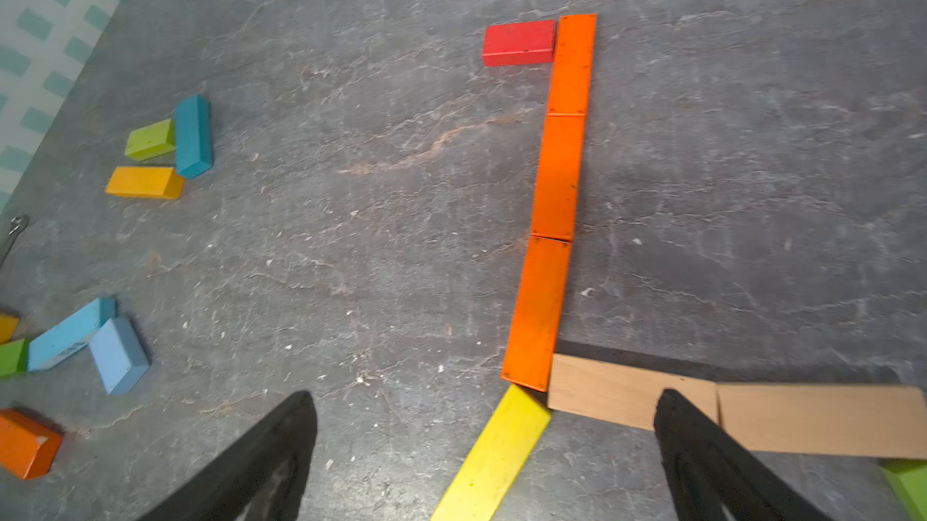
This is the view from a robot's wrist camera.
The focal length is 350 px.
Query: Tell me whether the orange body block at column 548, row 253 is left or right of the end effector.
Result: Easy: right.
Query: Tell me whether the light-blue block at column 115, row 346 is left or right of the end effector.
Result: Easy: left.
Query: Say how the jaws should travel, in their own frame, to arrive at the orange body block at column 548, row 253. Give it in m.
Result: Go 0.040 metres to the right, 0.034 metres down and 0.138 metres forward.
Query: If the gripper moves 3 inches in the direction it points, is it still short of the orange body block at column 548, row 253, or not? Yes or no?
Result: Yes
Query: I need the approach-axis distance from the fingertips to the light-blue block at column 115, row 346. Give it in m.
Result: That'd be 0.165 metres.
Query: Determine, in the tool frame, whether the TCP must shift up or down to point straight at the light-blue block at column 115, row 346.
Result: In the tool frame, the vertical direction toward the light-blue block at column 115, row 346 is down.
